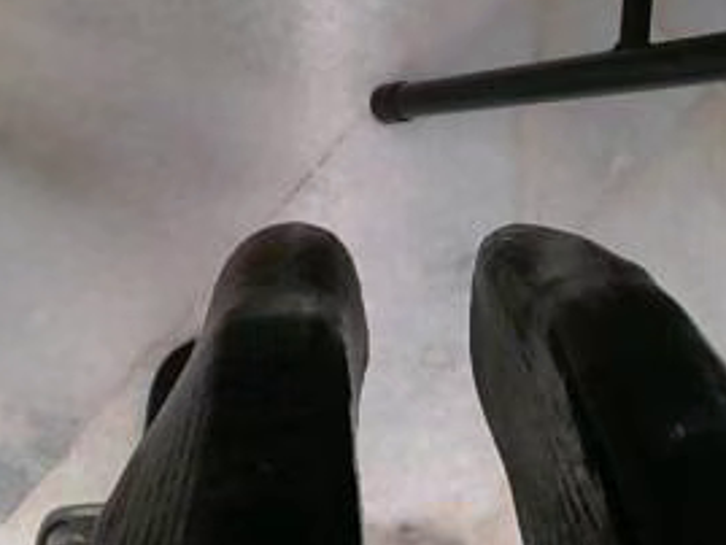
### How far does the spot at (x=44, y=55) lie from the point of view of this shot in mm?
roughly 632 millimetres

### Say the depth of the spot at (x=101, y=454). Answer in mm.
roughly 640 millimetres

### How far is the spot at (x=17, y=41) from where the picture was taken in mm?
roughly 630 millimetres

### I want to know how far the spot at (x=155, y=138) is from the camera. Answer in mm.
roughly 638 millimetres

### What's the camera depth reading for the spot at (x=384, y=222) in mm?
roughly 650 millimetres

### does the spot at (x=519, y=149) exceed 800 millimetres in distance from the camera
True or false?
false

